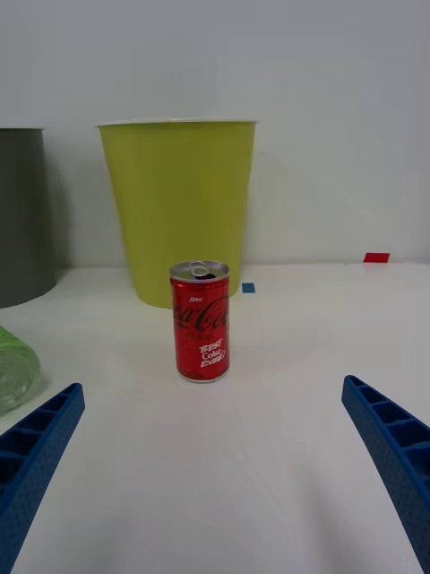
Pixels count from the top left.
[INFO] the red can @ [201, 319] camera distance: 11.7 inches
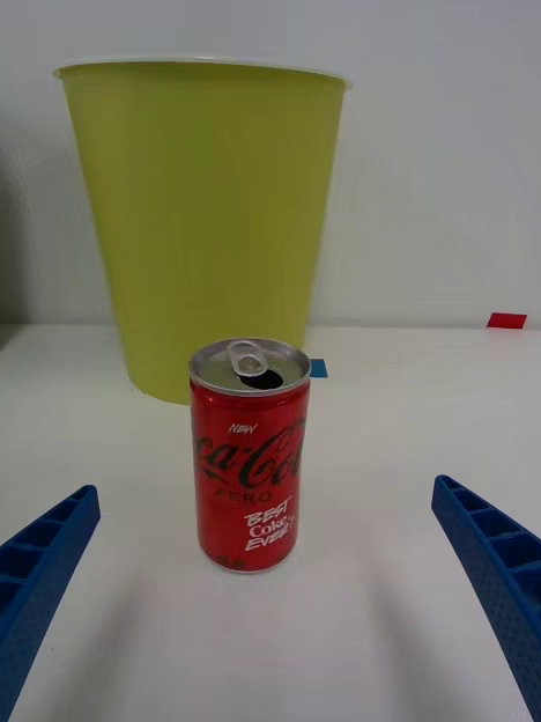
[INFO] the spot at pixel [251, 45] camera distance: 15.6 inches
